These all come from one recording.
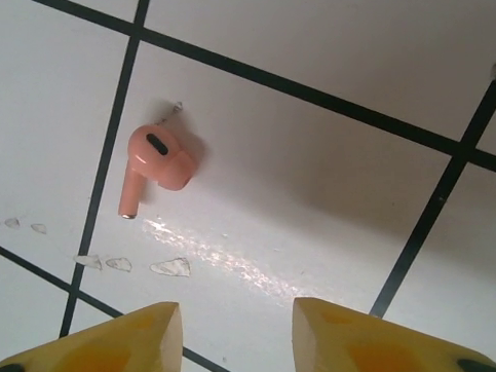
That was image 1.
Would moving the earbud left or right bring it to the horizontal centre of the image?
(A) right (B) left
A
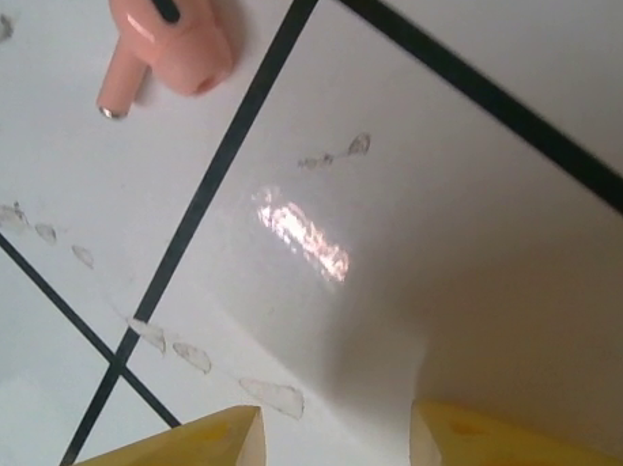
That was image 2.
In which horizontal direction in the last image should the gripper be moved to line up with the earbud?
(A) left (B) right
A
